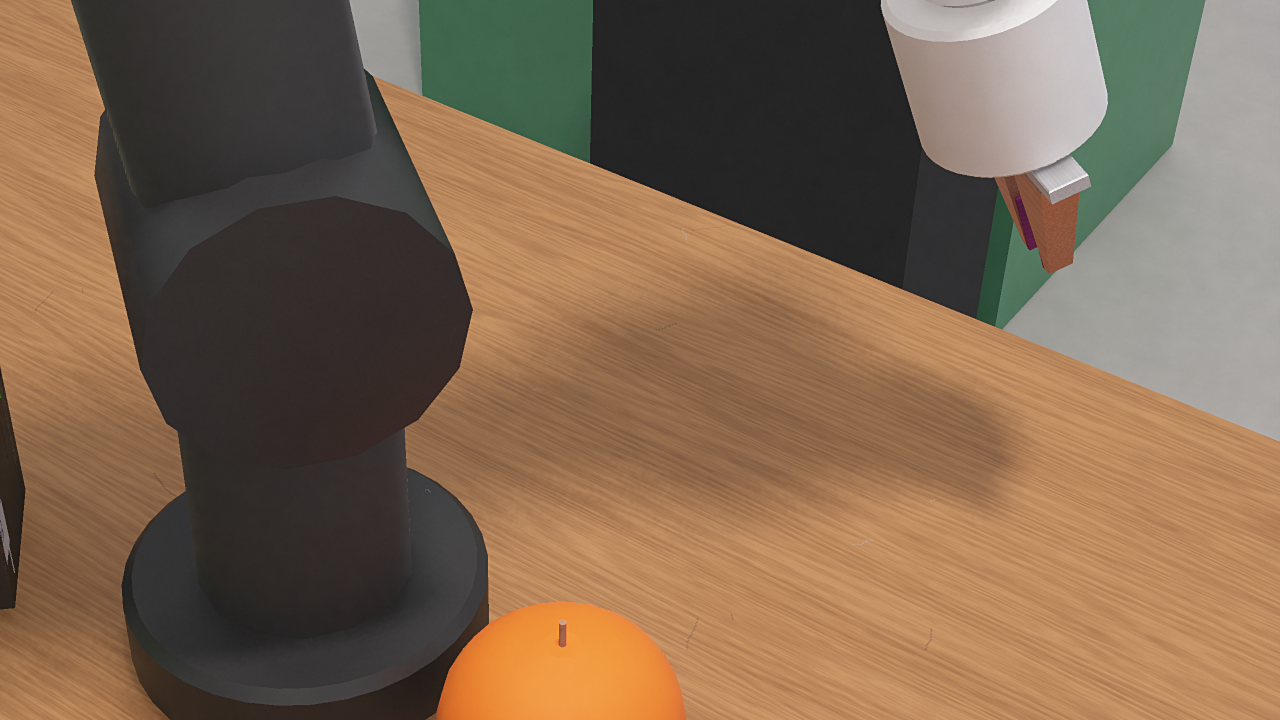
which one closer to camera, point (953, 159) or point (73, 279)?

point (953, 159)

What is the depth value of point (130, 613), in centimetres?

72.1 cm

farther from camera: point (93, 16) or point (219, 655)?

point (219, 655)

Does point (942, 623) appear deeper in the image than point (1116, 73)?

nope

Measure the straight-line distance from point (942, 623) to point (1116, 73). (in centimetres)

183.0 cm

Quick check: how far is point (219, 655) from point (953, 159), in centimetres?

30.8 cm

